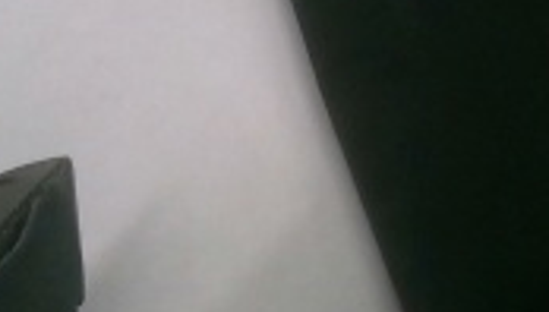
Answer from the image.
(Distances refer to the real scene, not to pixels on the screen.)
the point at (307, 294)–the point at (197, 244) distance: 2.2cm
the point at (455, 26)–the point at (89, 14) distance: 8.4cm
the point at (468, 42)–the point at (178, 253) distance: 8.6cm
